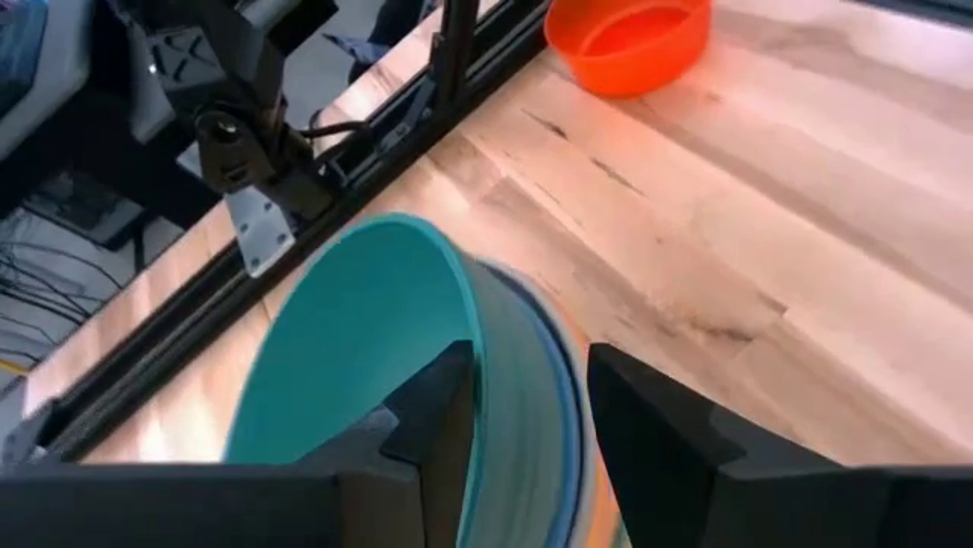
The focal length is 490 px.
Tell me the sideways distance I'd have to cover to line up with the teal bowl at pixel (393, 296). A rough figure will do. From here, 0.05 m left.
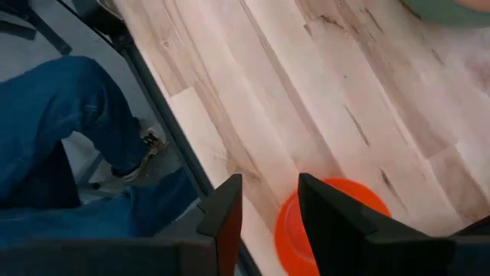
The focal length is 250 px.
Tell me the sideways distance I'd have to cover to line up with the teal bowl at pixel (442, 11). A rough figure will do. From here, 0.18 m right.
